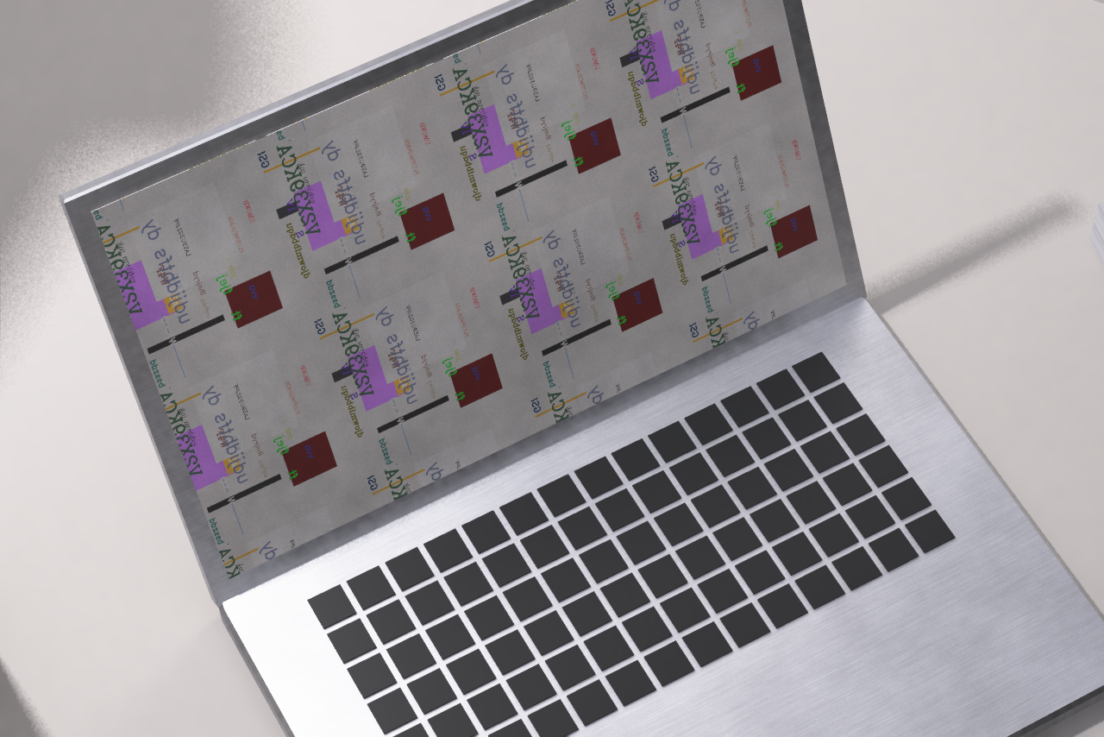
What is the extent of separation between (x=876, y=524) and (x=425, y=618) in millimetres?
203

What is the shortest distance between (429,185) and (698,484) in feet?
0.611

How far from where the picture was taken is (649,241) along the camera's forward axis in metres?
1.281

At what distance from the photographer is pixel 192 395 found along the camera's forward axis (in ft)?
3.981

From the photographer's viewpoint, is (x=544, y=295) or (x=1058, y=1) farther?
(x=1058, y=1)

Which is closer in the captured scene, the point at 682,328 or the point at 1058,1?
the point at 682,328

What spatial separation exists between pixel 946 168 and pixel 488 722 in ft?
1.214

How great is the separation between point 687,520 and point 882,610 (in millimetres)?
94

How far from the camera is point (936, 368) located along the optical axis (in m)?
1.336

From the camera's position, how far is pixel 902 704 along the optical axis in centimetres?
123.2

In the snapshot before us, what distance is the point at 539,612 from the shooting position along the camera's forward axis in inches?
49.45

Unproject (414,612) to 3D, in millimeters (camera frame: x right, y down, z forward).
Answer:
(-60, 106, 1256)

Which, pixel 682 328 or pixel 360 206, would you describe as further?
pixel 682 328

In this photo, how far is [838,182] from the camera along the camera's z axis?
4.308 ft

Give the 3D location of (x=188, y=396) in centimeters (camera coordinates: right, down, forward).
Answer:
(-15.2, 1.2, 121.3)

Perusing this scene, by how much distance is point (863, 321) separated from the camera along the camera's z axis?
1.336 meters

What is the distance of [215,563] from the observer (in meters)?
1.250
